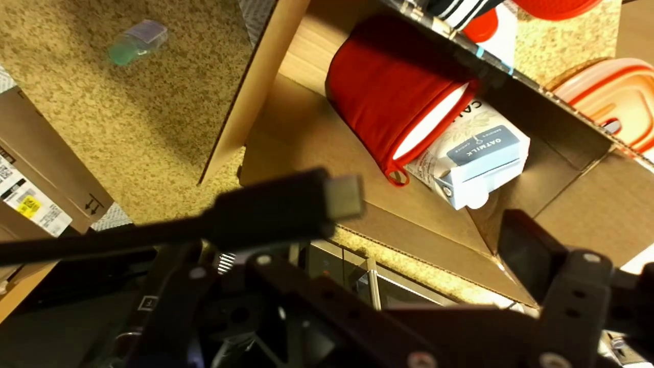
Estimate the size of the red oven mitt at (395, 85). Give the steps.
Real size ≈ 14.1 cm
Opposite edges: (357, 136), (430, 41)
Size in pixels = √((430 − 357)² + (136 − 41)²) = 120 px
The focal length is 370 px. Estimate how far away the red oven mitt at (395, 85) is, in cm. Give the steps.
Depth = focal length × real size ÷ size in pixels = 370 × 14.1 ÷ 120 = 43.5 cm
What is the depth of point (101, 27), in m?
0.510
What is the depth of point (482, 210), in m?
0.484
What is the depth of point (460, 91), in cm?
41.8
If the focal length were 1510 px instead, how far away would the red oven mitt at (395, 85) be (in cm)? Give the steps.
Depth = focal length × real size ÷ size in pixels = 1510 × 14.1 ÷ 120 = 177.4 cm
